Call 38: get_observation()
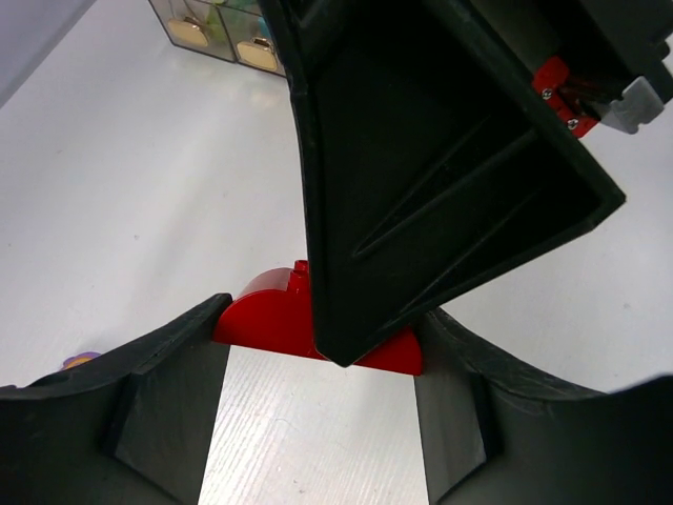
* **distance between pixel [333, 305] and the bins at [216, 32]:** 37.8 cm
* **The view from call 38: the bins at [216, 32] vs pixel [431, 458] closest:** pixel [431, 458]
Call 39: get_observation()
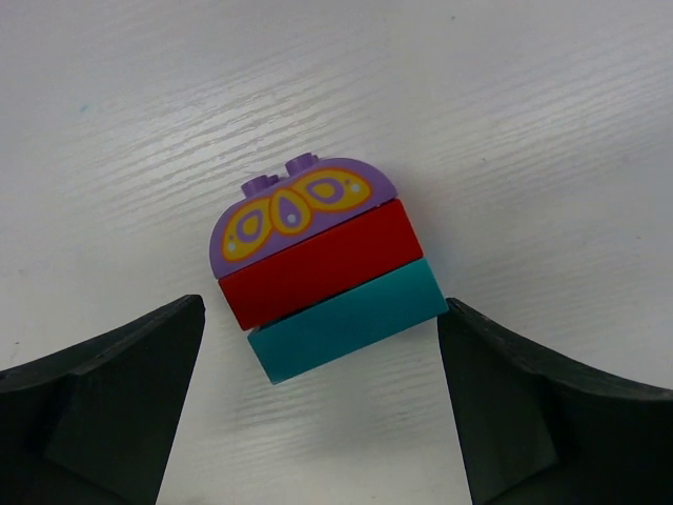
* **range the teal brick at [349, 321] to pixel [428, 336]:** 4.6 cm
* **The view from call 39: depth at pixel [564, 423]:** 6.7 cm
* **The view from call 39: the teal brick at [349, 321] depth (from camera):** 12.9 cm
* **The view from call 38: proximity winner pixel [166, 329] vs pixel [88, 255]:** pixel [166, 329]
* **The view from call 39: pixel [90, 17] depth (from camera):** 14.6 cm
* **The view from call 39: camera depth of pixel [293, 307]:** 12.9 cm
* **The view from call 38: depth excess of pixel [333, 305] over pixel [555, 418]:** 5.4 cm
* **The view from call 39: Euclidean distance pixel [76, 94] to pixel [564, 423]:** 18.2 cm
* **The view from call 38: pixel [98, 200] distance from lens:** 37.0 cm
